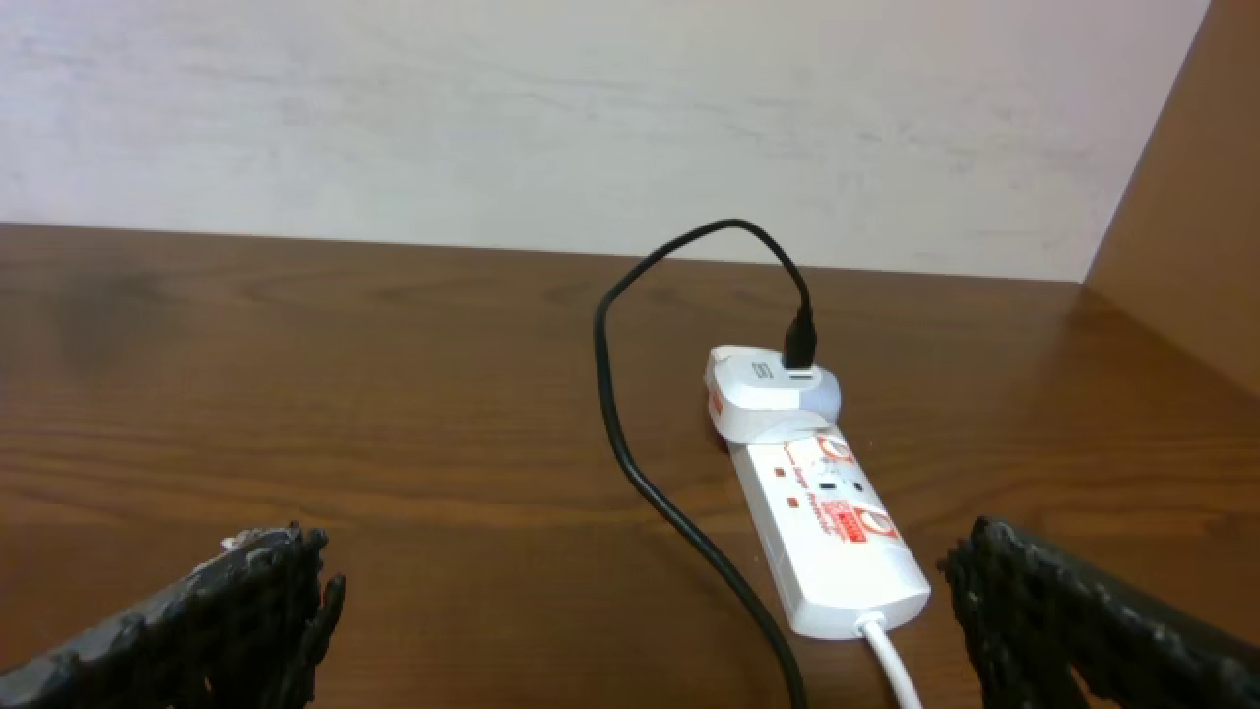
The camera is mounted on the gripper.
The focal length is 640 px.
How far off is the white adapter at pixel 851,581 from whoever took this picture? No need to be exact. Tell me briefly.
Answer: Looks like 11 in.
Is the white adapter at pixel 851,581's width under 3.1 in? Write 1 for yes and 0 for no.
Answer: 1
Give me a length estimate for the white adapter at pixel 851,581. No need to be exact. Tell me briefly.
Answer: close to 6 in
